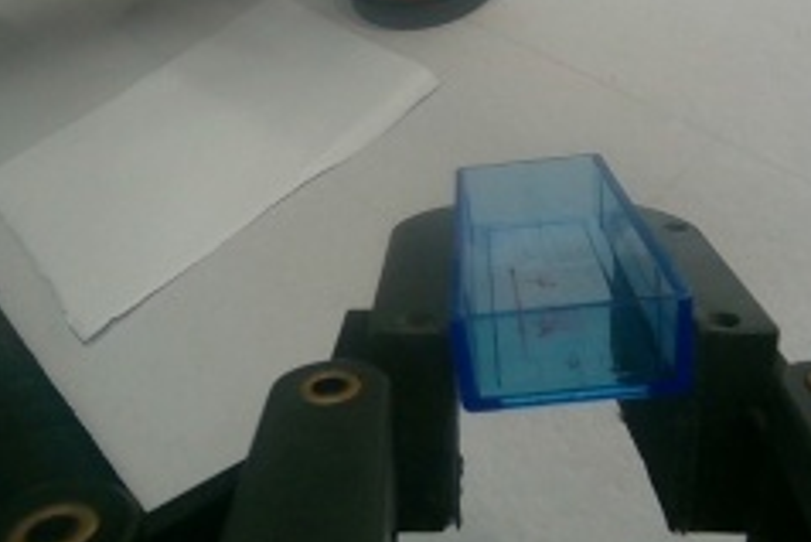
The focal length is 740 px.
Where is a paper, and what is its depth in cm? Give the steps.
Pixel: (144, 185)
Endpoints: (35, 259), (364, 40)
Apparent size = √((364 − 35)² + (259 − 40)²) = 395 px
Physical size ≈ 14.9 cm
Depth = focal length × physical size ÷ apparent size = 740 × 14.9 ÷ 395 = 27.9 cm
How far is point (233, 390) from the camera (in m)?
0.216
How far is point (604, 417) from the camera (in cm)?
19.4
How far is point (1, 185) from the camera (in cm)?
28.6
